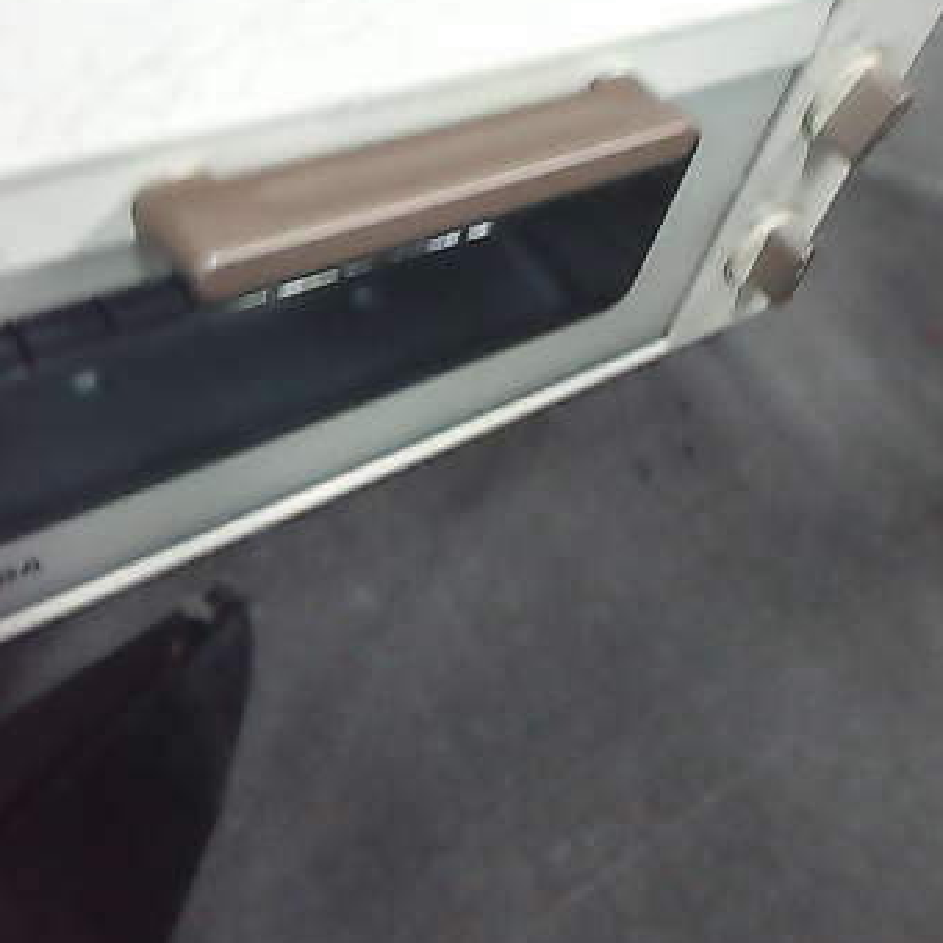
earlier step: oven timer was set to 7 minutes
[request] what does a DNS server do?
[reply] It translates domain names into IP addresses.
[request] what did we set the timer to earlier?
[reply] 7 minutes
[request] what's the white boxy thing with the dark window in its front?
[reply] looks like a toaster oven
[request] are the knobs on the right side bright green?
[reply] no, they're brown
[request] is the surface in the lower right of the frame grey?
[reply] Yes, it's a dark grey surface.
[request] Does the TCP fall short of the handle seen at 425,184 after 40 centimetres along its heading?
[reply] No.
